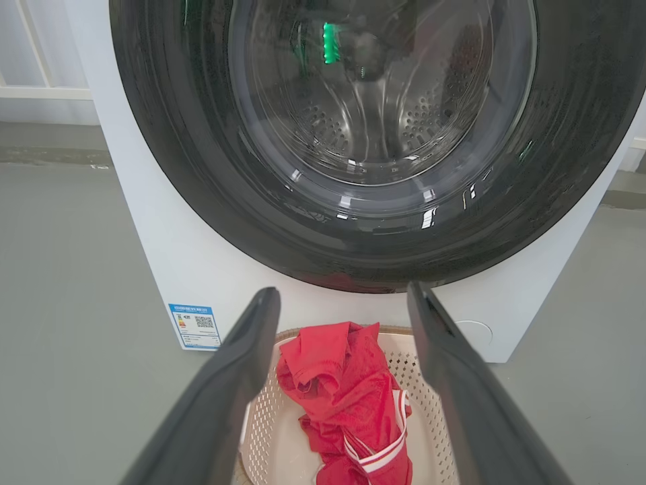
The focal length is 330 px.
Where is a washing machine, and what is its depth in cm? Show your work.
Position in the image: (367, 145)
Endpoints: (120, 181), (609, 181)
Size in pixels = 609 - 120 = 489 px
Physical size ~ 55.5 cm
Depth = focal length * physical size / size in pixels = 330 * 55.5 / 489 = 37.5 cm
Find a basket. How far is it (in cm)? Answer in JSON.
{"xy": [280, 462], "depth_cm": 42.9}
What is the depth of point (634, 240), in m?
0.956
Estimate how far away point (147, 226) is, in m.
0.391
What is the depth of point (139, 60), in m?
0.268
